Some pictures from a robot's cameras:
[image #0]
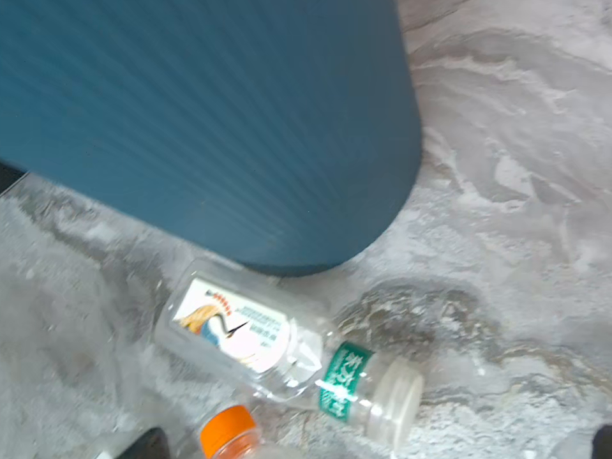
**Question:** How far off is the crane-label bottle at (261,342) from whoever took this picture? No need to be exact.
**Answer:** 25 centimeters

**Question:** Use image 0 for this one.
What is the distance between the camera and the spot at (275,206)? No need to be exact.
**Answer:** 23 centimeters

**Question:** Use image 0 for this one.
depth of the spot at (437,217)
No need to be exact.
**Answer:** 29 centimeters

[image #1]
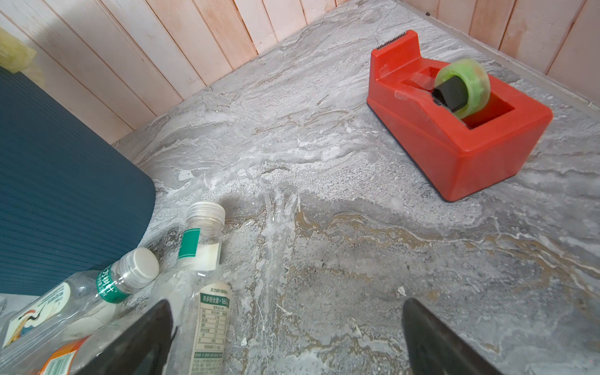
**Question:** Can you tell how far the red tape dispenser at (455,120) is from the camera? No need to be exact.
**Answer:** 17 centimeters

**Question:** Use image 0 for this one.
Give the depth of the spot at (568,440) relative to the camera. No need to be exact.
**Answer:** 21 centimeters

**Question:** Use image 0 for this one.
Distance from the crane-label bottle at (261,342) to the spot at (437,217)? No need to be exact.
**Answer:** 14 centimeters

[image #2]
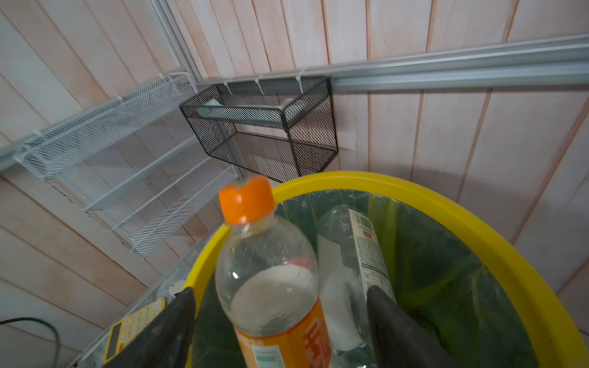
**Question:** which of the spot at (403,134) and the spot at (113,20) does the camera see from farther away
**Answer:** the spot at (113,20)

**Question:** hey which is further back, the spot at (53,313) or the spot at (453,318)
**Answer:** the spot at (53,313)

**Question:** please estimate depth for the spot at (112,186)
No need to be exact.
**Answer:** 53 centimeters

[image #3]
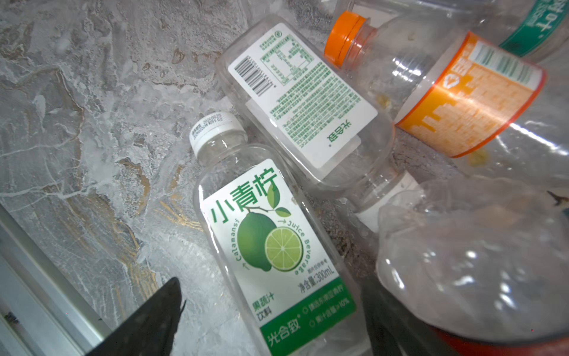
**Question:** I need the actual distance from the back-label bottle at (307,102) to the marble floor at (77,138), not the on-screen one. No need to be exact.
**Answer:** 22 centimeters

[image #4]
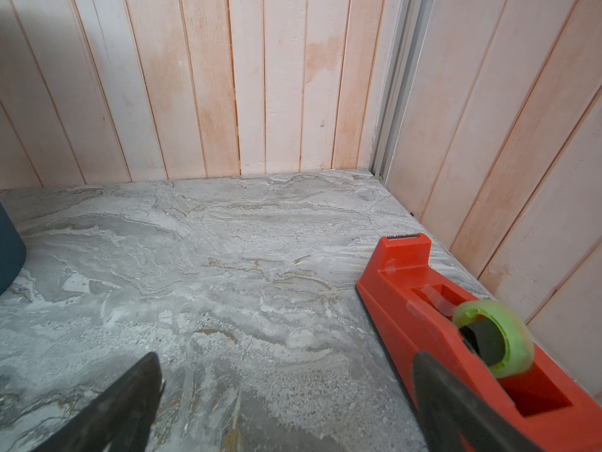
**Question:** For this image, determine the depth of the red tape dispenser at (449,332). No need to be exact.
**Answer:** 16 centimeters

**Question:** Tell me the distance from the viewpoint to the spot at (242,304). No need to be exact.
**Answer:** 24 centimeters

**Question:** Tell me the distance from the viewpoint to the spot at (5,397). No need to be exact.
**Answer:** 17 centimeters

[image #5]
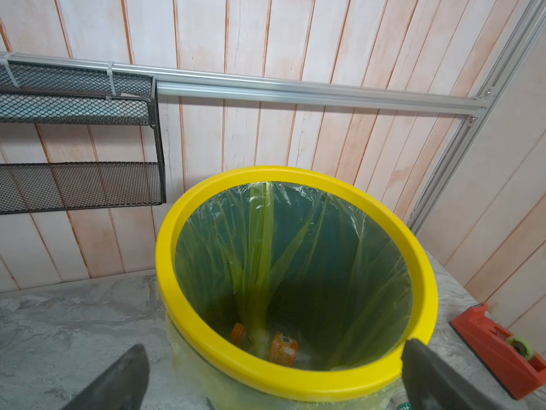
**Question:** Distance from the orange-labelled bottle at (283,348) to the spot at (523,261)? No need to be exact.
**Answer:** 61 centimeters

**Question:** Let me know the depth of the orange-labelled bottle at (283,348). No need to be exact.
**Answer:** 42 centimeters

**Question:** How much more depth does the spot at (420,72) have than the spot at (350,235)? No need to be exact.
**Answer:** 20 centimeters

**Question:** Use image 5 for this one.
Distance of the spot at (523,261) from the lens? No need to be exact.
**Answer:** 60 centimeters

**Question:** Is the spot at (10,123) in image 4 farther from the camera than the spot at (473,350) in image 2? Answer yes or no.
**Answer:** yes

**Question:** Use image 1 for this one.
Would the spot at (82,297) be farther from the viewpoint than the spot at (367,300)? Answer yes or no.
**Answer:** yes

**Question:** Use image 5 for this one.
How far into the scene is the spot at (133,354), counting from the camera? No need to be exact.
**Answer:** 9 centimeters

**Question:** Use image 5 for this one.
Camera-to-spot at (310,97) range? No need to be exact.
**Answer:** 46 centimeters

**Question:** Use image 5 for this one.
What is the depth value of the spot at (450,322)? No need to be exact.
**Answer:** 57 centimeters

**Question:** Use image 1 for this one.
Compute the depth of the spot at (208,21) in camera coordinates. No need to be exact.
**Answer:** 44 centimeters

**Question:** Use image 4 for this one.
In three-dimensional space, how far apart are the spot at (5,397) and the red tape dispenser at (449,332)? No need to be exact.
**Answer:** 30 centimeters

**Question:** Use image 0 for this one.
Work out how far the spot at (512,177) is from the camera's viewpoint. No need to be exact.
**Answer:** 28 centimeters

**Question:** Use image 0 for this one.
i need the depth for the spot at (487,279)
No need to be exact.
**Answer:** 26 centimeters

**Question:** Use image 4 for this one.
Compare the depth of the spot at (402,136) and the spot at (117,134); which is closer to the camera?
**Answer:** the spot at (117,134)

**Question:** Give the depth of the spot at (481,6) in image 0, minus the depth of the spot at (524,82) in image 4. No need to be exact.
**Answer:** 6 centimeters

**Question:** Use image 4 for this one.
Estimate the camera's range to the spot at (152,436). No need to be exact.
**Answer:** 16 centimeters

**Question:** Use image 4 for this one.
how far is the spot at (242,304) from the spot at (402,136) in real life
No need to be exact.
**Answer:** 41 centimeters

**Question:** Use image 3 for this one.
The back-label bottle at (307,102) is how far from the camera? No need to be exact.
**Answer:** 13 centimeters

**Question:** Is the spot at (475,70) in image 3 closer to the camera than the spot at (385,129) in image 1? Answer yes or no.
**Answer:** yes

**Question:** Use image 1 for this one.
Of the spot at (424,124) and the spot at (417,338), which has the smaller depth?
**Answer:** the spot at (417,338)

